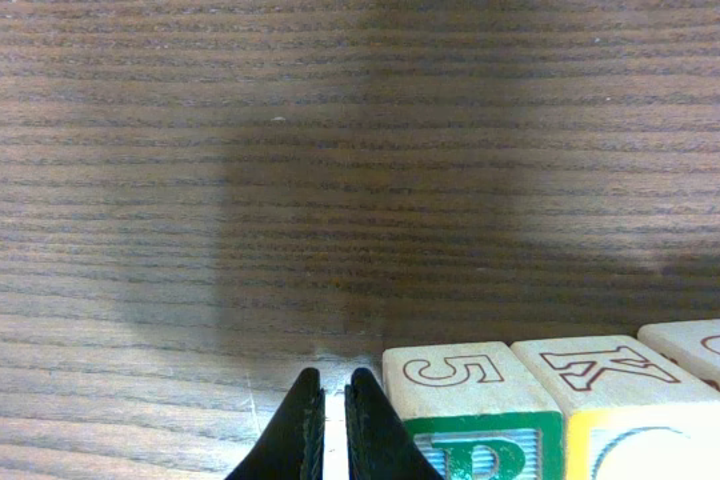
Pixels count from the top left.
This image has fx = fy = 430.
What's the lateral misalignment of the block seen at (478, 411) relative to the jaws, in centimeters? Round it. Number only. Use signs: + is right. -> +3
